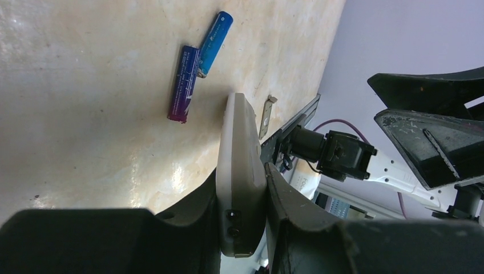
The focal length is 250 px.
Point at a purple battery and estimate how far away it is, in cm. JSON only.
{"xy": [190, 52], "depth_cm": 13.3}
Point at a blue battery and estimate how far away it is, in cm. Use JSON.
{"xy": [224, 20], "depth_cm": 15.0}
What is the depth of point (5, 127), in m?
0.076
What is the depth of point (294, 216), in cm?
7.3
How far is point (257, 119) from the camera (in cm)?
30.1
